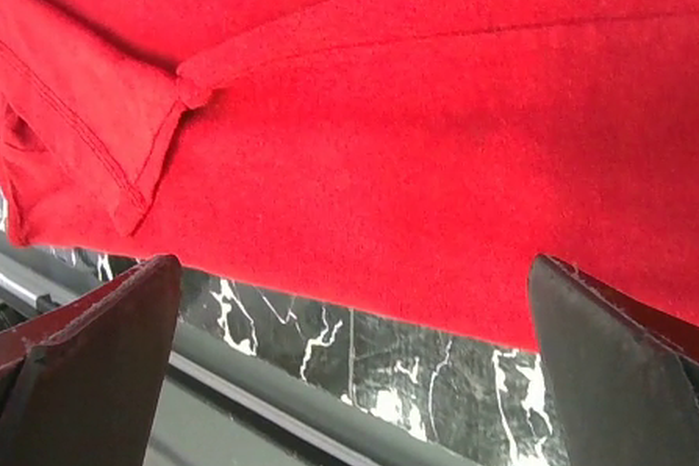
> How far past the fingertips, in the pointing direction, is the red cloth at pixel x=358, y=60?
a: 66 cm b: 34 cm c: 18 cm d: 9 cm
d: 9 cm
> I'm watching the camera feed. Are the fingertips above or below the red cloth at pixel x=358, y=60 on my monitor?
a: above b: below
b: below
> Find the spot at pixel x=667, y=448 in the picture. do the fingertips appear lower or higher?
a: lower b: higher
b: higher
